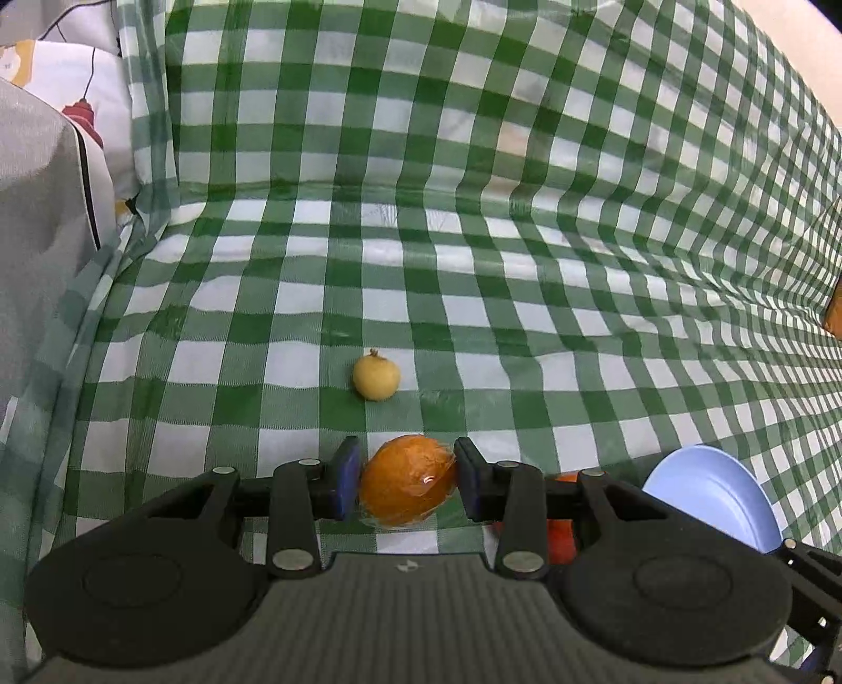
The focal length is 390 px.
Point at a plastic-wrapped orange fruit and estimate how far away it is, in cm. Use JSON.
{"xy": [410, 473], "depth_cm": 13.1}
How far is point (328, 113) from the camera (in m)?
0.297
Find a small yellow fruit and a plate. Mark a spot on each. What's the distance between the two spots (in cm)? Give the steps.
Small yellow fruit: at (375, 376), depth ≈ 22.0 cm
Plate: at (700, 481), depth ≈ 23.2 cm
Gap across the image ≈ 26.1 cm
Depth gap = 23.2 − 22.0 = 1.2 cm
Distance = √(gap across the image² + depth gap²) = √(26.1² + 1.2²) = 26.1 cm
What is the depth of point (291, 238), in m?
0.303
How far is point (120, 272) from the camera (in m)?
0.240
